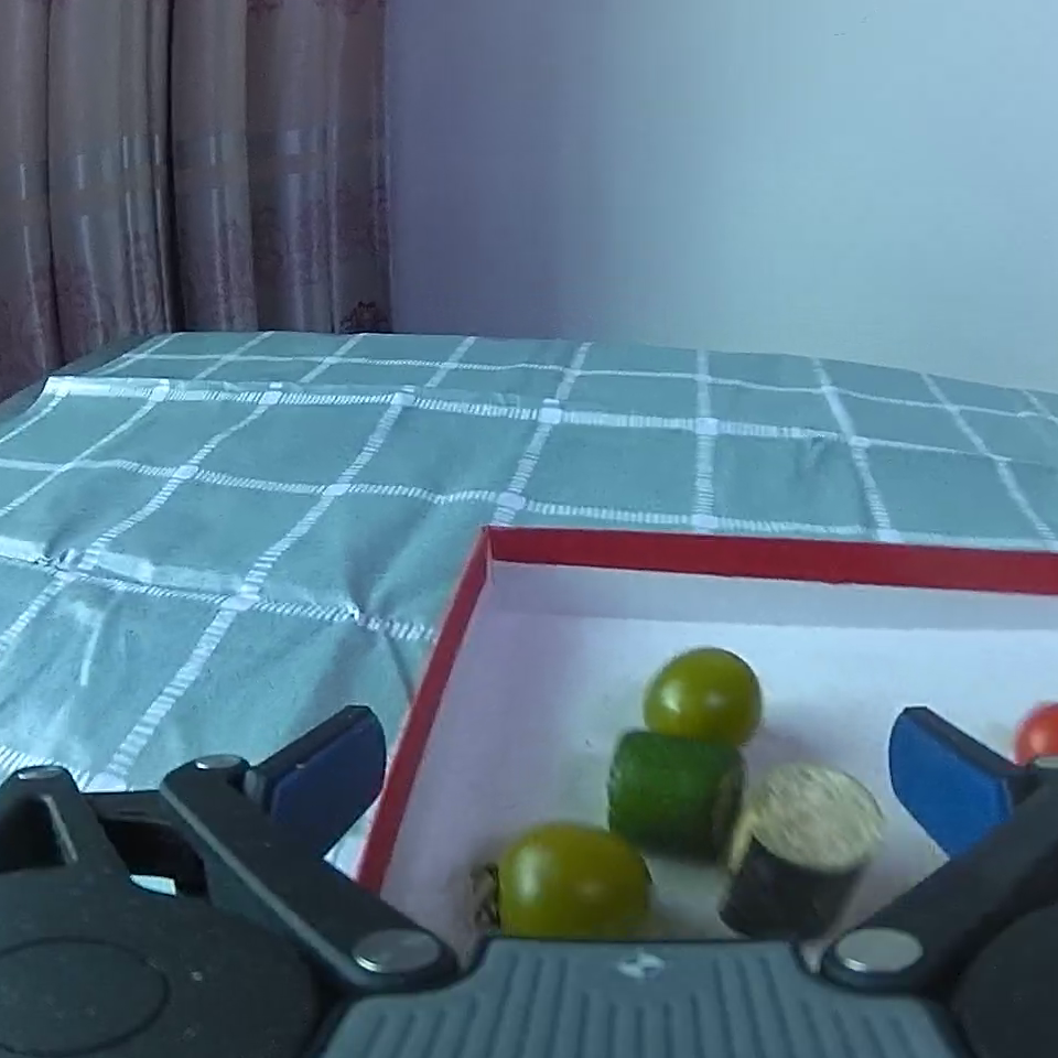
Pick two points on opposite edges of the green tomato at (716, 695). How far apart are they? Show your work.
Actual size ≈ 3.2 cm
Edge pixels: (649, 685), (761, 702)
Size in pixels = √((761 − 649)² + (702 − 685)²) = 113 px
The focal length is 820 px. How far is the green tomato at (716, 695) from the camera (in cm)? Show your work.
Distance = focal length × actual size ÷ size in pixels = 820 × 3.2 ÷ 113 = 23.2 cm
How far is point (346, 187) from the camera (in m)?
1.185
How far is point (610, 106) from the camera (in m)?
1.065
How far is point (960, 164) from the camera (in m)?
0.953
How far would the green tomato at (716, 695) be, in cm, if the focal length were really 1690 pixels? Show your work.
Distance = focal length × actual size ÷ size in pixels = 1690 × 3.2 ÷ 113 = 47.9 cm
